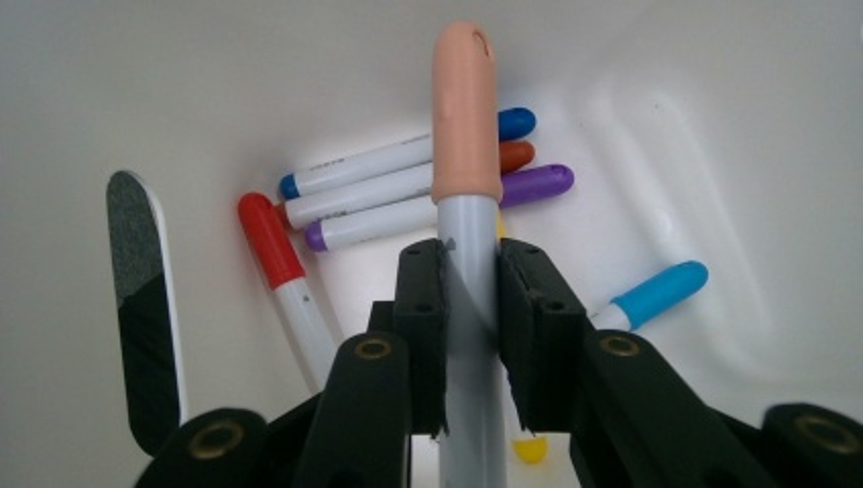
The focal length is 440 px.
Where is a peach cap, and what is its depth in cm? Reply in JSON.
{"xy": [467, 153], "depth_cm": 10.4}
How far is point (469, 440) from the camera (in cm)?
9.2
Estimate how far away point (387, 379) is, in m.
0.064
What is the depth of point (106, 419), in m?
0.105
